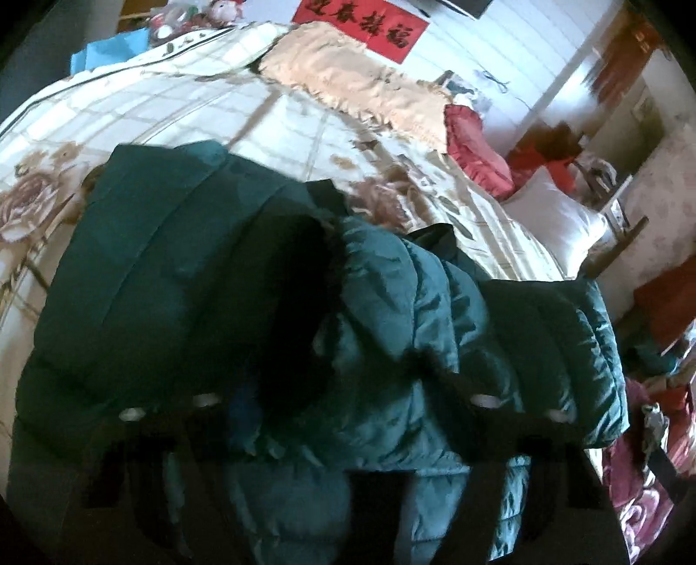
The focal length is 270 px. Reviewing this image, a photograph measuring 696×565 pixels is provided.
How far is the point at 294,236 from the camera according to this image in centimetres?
14.8

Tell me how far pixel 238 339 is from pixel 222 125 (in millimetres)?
327

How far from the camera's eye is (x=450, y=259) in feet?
0.86

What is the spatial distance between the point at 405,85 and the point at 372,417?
99.0 centimetres

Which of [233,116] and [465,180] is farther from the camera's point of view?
[465,180]

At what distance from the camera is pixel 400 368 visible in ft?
0.32

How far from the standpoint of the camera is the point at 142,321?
99 mm

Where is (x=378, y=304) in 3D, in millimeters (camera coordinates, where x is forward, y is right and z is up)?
(105, 13, -8)

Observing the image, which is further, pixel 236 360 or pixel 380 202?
pixel 380 202

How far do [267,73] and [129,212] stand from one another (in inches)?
29.10

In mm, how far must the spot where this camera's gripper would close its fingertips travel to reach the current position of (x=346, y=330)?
34

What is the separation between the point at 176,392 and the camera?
0.305 feet

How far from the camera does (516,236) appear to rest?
506 millimetres

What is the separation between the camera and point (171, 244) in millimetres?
117

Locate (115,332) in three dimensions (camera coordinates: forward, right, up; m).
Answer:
(0.091, -0.108, -0.023)

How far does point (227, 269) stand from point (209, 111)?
340mm

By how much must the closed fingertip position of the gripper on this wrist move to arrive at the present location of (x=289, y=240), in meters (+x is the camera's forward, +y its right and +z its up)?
(0.015, -0.030, 0.059)

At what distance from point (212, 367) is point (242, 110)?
40.7cm

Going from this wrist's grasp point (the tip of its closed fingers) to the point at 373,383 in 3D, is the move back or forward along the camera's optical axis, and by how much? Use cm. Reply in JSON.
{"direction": "back", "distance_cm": 3.6}

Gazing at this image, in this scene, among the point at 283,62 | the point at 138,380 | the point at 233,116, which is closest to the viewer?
the point at 138,380

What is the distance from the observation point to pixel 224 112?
315 millimetres

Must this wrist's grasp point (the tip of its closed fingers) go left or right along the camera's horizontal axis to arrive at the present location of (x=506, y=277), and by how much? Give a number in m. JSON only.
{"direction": "right", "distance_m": 0.259}

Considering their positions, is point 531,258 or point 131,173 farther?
point 531,258

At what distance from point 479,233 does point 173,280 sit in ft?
1.51

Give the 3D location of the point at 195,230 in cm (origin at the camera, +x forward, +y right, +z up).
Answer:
(12.5, -7.9, 2.8)

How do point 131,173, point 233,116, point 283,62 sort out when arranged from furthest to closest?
point 283,62, point 233,116, point 131,173

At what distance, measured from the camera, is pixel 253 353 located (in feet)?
0.36
